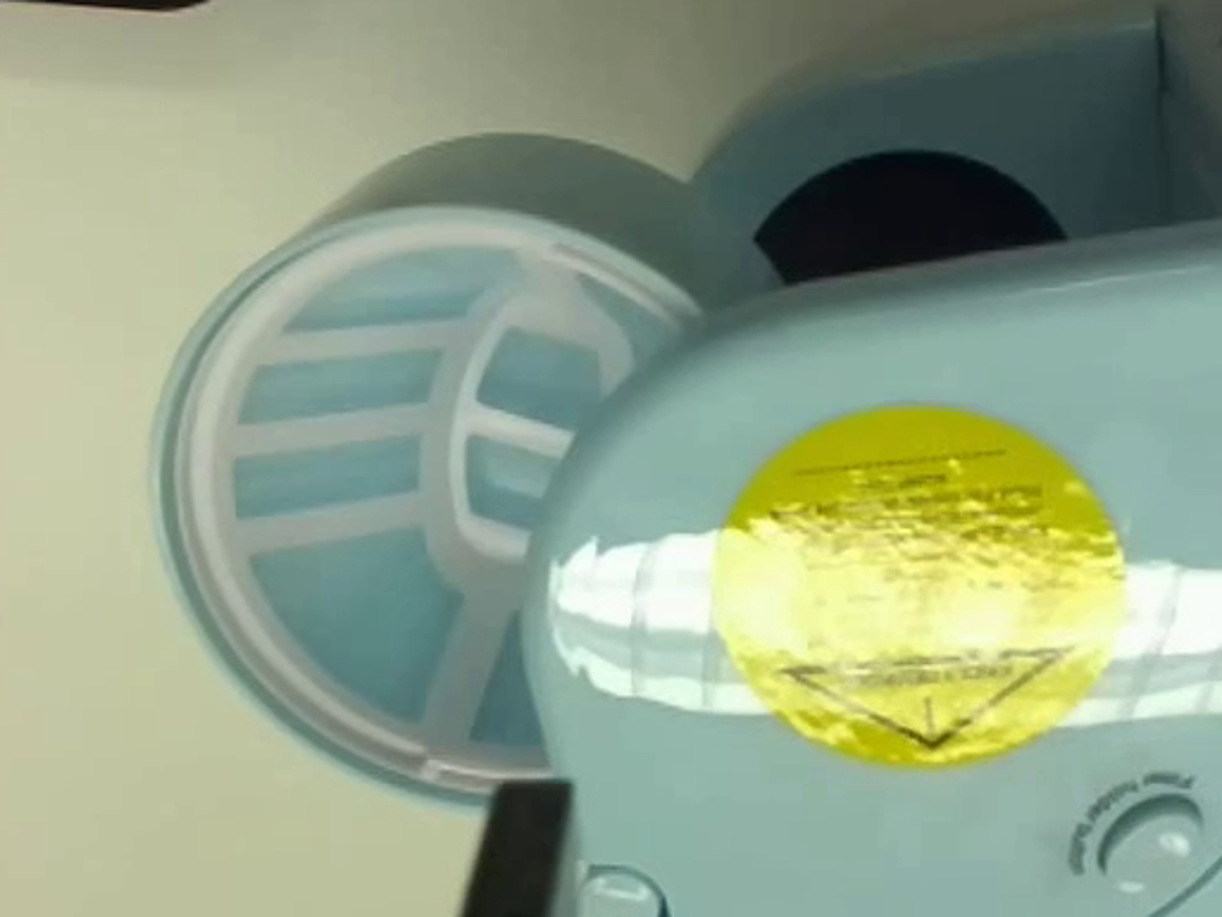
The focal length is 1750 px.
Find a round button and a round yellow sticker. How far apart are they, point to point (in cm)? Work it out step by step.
Round button: pixel (1154, 834), depth ~ 29.2 cm
Round yellow sticker: pixel (920, 568), depth ~ 27.7 cm
Gap across the image ~ 6.0 cm
Depth gap = 29.2 - 27.7 = 1.5 cm
Straight-line distance = sqrt(gap across the image**2 + depth gap**2) = sqrt(6.0**2 + 1.5**2) = 6.2 cm
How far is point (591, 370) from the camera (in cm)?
31.1
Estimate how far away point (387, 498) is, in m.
0.338
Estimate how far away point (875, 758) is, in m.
0.294
